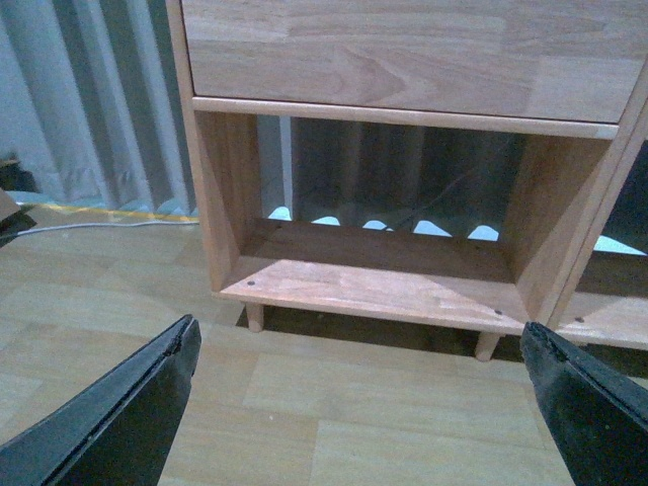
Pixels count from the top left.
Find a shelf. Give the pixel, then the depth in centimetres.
(x=375, y=289), 75.9 cm
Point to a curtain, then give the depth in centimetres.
(x=95, y=152), 102.9 cm
